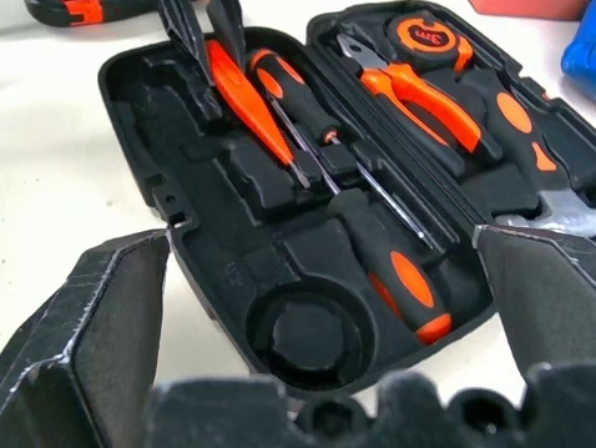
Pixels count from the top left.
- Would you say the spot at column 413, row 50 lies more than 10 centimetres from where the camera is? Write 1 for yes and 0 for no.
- 1
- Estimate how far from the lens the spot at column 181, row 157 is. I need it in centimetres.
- Around 27.9 centimetres.
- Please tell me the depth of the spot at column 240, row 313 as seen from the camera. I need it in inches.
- Around 8.7 inches.
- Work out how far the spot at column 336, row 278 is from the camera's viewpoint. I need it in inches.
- Around 9.4 inches.
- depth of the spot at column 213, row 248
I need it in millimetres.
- Around 240 millimetres.
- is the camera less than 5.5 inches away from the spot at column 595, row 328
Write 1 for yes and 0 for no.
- 1
